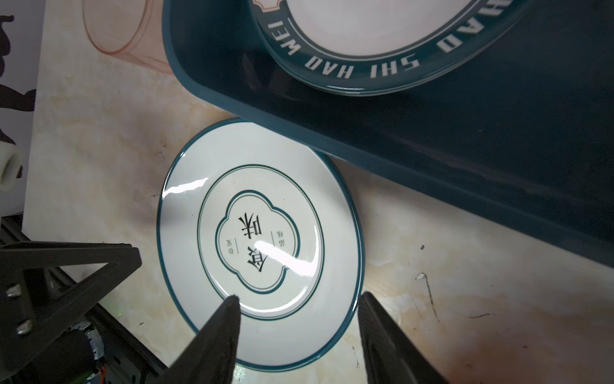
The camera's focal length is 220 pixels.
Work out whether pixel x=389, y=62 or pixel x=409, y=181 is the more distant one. pixel x=389, y=62
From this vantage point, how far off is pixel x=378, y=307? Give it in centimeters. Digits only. 8.1
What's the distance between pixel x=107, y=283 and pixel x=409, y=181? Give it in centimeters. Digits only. 21.7
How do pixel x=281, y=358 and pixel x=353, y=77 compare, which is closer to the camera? pixel x=353, y=77
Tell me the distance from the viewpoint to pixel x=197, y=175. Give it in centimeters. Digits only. 21.6
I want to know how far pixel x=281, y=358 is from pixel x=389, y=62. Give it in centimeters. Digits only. 22.3
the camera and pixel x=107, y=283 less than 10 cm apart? No.
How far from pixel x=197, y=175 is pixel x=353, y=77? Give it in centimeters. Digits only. 16.8
